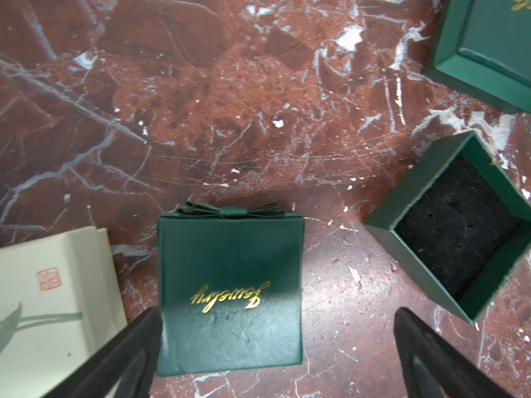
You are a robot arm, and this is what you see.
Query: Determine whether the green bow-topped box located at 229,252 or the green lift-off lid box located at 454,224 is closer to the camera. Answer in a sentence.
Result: Of the green bow-topped box located at 229,252 and the green lift-off lid box located at 454,224, the shallower in depth is the green bow-topped box.
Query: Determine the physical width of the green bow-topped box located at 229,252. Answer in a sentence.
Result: The real-world width of the green bow-topped box located at 229,252 is close to 8.0 centimetres.
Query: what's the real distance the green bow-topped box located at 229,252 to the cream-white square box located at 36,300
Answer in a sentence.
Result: The green bow-topped box located at 229,252 and the cream-white square box located at 36,300 sit about 8.8 centimetres from each other.
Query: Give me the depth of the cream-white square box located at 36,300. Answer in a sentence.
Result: The z-distance from the camera to the cream-white square box located at 36,300 is 10.5 centimetres.
